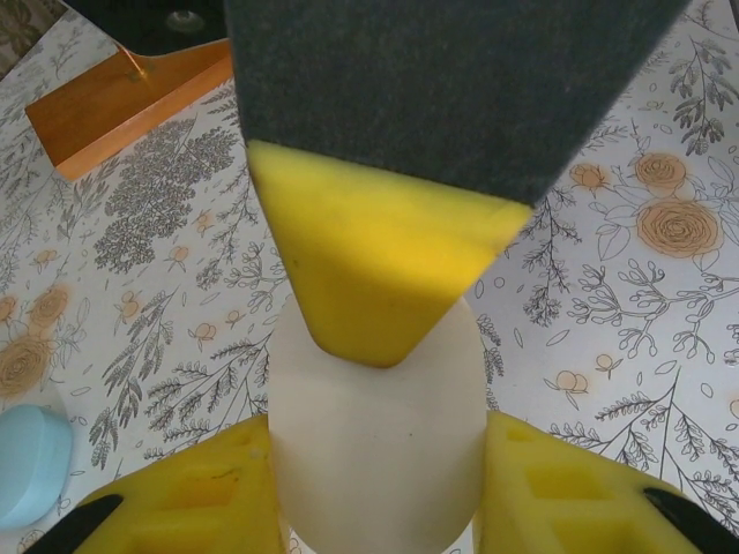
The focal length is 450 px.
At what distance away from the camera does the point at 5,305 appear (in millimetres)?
317

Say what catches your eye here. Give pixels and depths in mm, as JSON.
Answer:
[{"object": "white charging case", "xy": [377, 462], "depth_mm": 78}]

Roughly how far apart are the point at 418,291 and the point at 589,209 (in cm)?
23.1

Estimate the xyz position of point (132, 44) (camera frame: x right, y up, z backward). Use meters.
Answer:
(-0.068, 0.066, -0.125)

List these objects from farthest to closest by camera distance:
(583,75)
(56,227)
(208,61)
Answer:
(208,61) > (56,227) > (583,75)

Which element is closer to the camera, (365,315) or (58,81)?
(365,315)

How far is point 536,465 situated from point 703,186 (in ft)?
0.833

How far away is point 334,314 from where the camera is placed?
2.73 inches

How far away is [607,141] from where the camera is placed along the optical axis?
0.278m

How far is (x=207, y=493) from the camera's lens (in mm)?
68

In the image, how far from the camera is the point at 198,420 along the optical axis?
240 millimetres

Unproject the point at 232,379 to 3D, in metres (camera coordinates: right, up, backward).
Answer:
(-0.078, -0.056, -0.249)

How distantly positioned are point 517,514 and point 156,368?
9.97 inches

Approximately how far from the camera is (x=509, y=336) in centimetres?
22.8

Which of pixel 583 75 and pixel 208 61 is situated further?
pixel 208 61

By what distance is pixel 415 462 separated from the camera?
0.078 metres

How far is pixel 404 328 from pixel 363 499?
3.3 centimetres

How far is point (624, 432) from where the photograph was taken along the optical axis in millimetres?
195
